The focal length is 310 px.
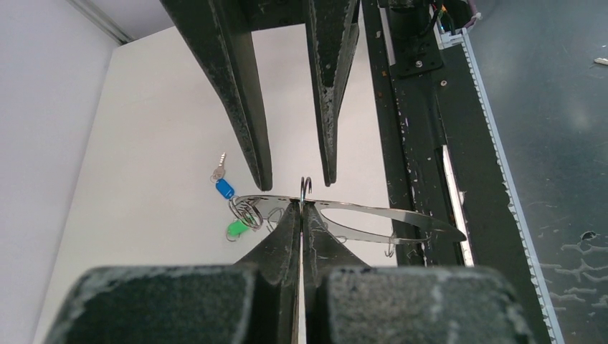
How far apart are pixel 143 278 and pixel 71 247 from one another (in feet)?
2.612

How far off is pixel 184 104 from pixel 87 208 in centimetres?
31.4

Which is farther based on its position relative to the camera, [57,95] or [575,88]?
[57,95]

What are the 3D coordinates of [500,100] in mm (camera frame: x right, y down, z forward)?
(286, -107, 448)

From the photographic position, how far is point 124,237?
610 millimetres

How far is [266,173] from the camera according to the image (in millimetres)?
126

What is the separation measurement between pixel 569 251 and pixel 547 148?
133 mm

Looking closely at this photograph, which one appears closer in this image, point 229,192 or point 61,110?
point 229,192

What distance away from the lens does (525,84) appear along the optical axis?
44.4 centimetres

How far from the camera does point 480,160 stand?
0.429 meters

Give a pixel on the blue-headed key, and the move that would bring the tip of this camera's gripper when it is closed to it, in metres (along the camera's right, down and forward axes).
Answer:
[224, 188], offset (-0.147, 0.009, 0.413)

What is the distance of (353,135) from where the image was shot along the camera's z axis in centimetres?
51.7

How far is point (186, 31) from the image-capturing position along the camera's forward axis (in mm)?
98

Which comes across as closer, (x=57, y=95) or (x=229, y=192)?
(x=229, y=192)

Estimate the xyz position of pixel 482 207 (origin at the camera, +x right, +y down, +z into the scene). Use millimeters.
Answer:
(235, 45, 407)

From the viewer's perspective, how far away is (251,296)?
1.41 inches

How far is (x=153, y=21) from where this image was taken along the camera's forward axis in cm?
86.5

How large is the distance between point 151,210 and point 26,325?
325mm
